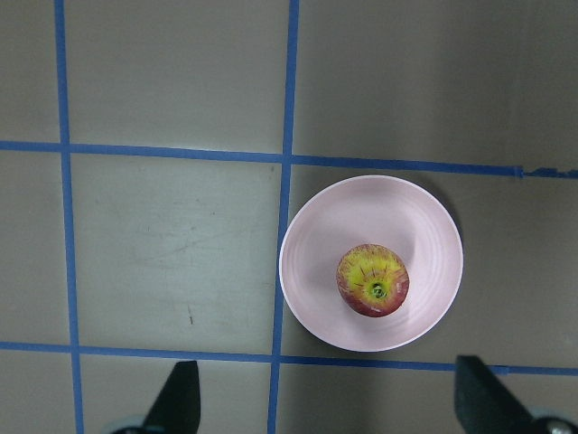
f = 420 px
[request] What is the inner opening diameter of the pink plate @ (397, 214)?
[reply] 19.1cm
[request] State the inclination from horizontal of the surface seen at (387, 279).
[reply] 5 degrees
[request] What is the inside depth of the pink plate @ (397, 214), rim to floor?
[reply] 2.4cm
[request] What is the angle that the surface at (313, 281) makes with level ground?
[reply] 8 degrees
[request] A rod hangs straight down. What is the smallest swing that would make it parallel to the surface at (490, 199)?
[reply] 90 degrees
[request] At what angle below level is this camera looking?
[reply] 78 degrees
